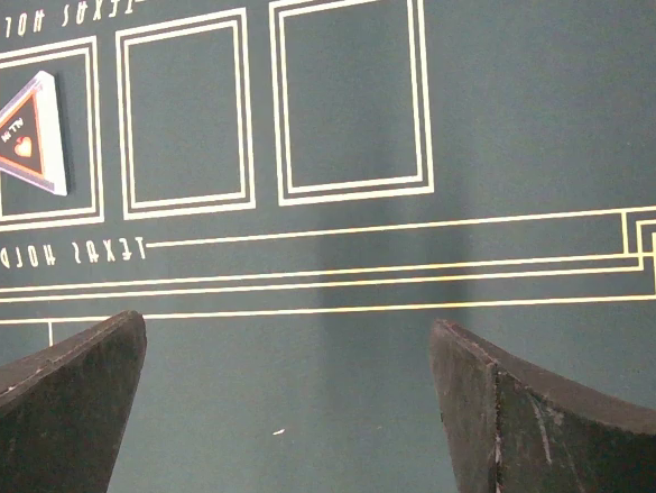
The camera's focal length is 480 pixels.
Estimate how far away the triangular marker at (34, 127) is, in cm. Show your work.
Actual span ≈ 5.8 cm
Edge pixels: (13, 175), (54, 83)
Span in the image = √((54 − 13)² + (175 − 83)²) = 101 px
Depth = focal length × actual span / span in the image = 480 × 5.8 / 101 = 27.6 cm
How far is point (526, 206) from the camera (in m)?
0.225
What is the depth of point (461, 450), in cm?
11.7
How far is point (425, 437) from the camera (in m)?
0.236
